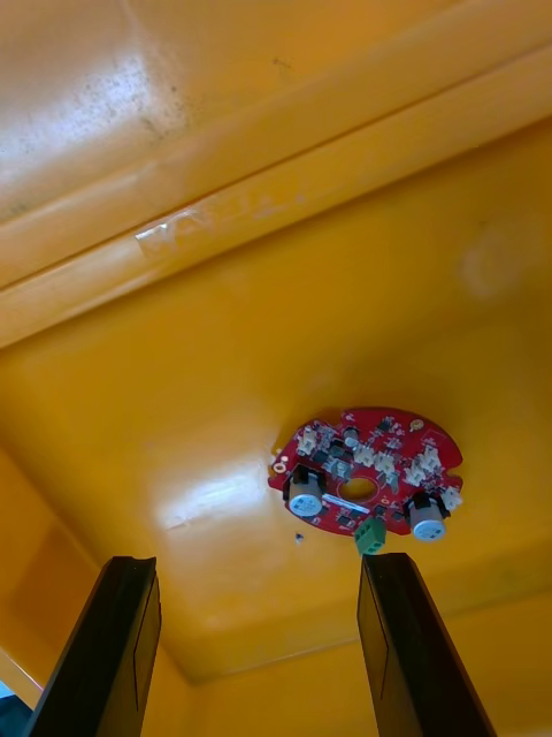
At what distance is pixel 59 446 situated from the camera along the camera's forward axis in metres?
0.229

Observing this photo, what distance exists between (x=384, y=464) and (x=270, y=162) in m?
0.148

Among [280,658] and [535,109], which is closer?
[535,109]

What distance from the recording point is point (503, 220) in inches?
7.16

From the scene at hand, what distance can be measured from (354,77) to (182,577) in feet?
0.873

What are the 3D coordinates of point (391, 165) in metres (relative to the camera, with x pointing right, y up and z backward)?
(0.032, 0.049, -0.115)

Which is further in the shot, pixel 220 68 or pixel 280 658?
pixel 280 658

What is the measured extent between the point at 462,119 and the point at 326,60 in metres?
0.073

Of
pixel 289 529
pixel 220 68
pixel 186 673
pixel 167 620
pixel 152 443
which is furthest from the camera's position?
pixel 186 673

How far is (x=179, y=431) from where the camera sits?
224mm

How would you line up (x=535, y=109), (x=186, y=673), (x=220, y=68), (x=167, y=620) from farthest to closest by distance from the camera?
(x=186, y=673)
(x=167, y=620)
(x=220, y=68)
(x=535, y=109)

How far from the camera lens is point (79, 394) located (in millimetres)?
216

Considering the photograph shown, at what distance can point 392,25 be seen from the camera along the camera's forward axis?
155mm

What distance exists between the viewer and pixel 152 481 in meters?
0.238

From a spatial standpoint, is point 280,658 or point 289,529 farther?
point 280,658

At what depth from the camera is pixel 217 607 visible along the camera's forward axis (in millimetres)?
281

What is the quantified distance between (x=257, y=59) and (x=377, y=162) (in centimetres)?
7.8

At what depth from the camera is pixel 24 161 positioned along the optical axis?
17.3 cm

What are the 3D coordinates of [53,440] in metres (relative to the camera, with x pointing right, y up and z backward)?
(-0.107, -0.042, -0.227)

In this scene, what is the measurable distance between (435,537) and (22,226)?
21.8 cm

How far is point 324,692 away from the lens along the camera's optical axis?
0.281 meters

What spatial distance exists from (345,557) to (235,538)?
0.215 ft

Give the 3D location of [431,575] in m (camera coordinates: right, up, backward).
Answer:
(0.100, -0.130, -0.269)
